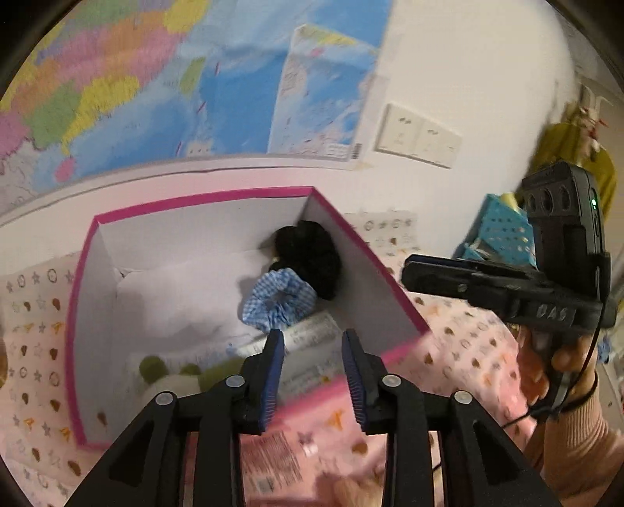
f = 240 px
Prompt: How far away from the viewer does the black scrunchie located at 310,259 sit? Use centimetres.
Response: Around 28.8 centimetres

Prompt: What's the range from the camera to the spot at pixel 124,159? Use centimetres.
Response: Around 19.1 centimetres

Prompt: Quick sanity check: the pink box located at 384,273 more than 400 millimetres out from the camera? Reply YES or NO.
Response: NO

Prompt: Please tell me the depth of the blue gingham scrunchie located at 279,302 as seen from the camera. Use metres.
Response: Around 0.271 metres

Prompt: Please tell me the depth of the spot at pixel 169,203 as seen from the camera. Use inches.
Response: Around 9.2 inches

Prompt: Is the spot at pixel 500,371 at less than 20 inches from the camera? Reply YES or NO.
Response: YES

